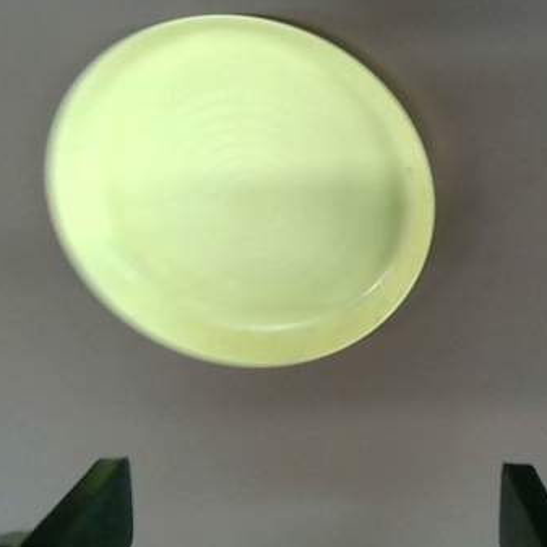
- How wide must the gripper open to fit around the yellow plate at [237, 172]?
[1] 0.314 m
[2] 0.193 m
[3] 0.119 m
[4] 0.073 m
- 2
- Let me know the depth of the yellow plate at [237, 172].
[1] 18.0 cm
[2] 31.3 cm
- 2
